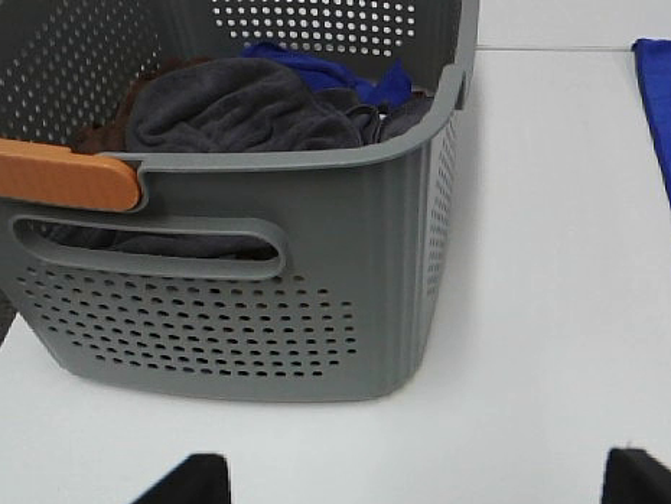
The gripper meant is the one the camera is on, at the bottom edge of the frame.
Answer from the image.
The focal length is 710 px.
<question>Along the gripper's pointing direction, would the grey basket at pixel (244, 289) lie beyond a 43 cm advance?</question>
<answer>No.</answer>
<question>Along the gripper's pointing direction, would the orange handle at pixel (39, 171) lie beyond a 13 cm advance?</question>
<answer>Yes.</answer>
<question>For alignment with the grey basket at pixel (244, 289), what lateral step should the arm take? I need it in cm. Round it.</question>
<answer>8 left</answer>
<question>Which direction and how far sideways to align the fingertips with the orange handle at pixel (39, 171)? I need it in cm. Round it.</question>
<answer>14 left</answer>
